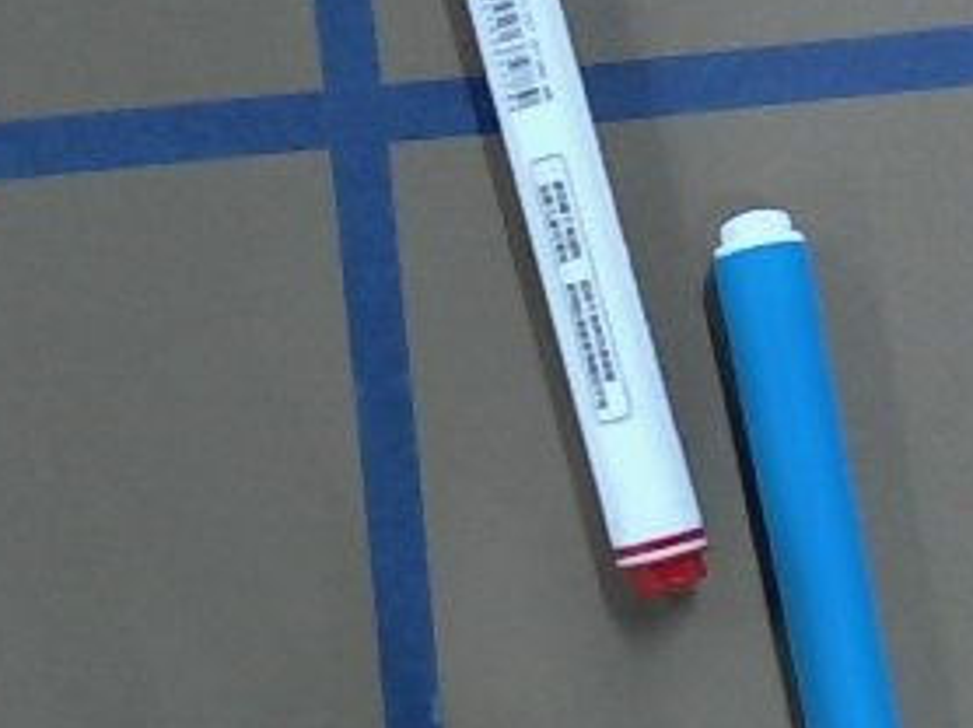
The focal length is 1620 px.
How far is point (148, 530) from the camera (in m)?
0.277
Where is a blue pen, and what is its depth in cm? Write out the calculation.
Location: (768, 278)
Opposite edges: (786, 619), (872, 603)
Size in pixels = sqrt((872 - 786)^2 + (619 - 603)^2) = 87 px
Physical size: about 1.4 cm
Distance = focal length * physical size / size in pixels = 1620 * 1.4 / 87 = 26.1 cm
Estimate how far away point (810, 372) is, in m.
0.262
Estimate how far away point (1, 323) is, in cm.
27.7
